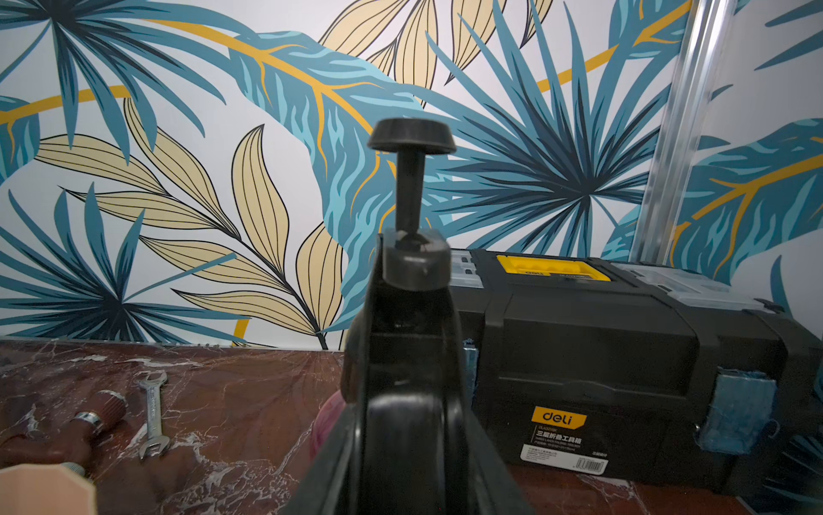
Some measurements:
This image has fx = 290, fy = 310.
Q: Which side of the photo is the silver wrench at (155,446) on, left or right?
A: Left.
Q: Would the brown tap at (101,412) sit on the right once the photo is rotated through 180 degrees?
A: Yes.
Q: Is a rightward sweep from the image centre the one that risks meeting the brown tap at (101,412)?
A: No.
